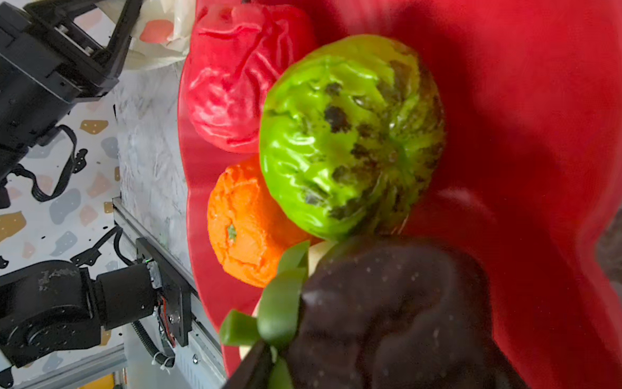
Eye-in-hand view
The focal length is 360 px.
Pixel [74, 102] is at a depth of 31.2 cm.
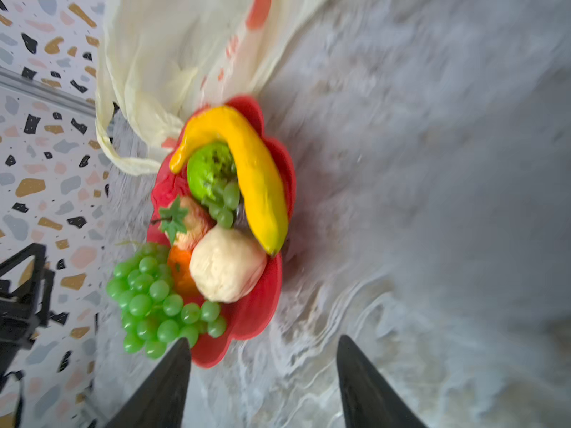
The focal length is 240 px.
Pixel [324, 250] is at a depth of 20.9 cm.
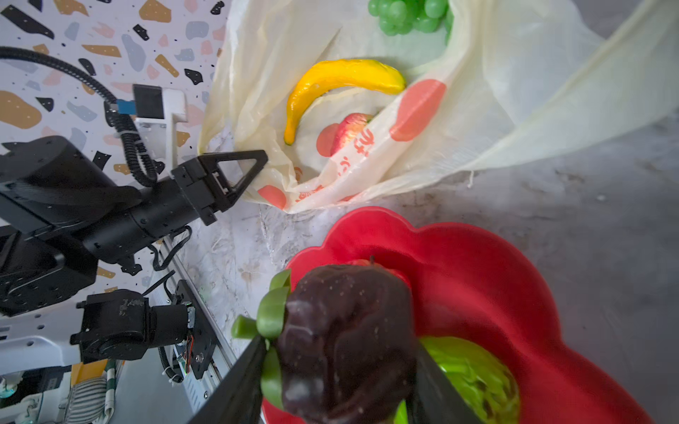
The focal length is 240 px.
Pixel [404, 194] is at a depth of 23.0 cm.
